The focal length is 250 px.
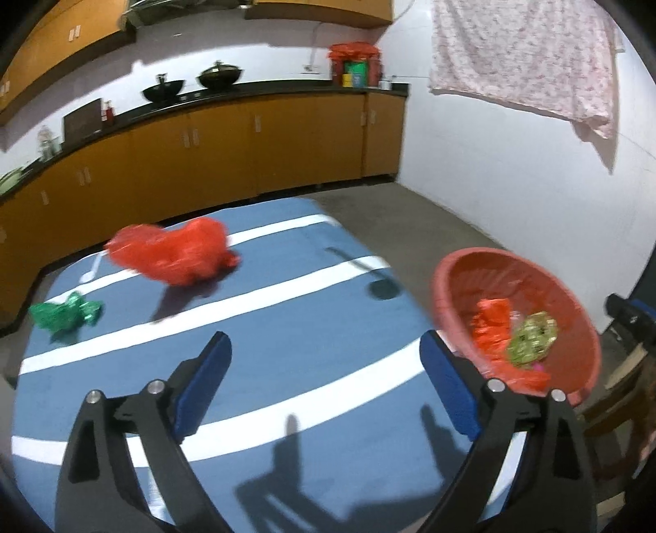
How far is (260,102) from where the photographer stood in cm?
120.5

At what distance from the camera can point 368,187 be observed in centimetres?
184.8

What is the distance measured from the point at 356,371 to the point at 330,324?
5.4 centimetres

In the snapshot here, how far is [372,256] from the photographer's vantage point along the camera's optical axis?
31.5 centimetres

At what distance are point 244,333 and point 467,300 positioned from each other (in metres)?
0.34

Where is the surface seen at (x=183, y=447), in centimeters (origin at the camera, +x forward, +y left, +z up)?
(12.7, 10.5, -13.2)

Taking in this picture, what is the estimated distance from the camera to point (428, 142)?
1.53 m

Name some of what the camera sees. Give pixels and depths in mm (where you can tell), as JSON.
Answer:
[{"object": "floral cloth", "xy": [525, 62]}, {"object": "crumpled red bag", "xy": [176, 256], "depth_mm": 227}, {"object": "white plastic spoon", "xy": [92, 271]}, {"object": "dark counter", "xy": [246, 94], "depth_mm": 1142}, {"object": "green wrapper", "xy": [66, 314]}]

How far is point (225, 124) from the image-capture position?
3.924 ft

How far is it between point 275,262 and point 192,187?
1.36 metres

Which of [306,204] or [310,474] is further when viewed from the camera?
[306,204]

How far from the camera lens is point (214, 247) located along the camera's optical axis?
259mm

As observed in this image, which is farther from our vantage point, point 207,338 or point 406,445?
point 207,338

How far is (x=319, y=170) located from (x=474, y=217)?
1.08 metres

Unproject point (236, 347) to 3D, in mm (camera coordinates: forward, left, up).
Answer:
(205, 80, -71)

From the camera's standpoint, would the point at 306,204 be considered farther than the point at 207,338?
Yes

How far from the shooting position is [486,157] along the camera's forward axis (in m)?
1.16

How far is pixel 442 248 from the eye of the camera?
1.23 metres
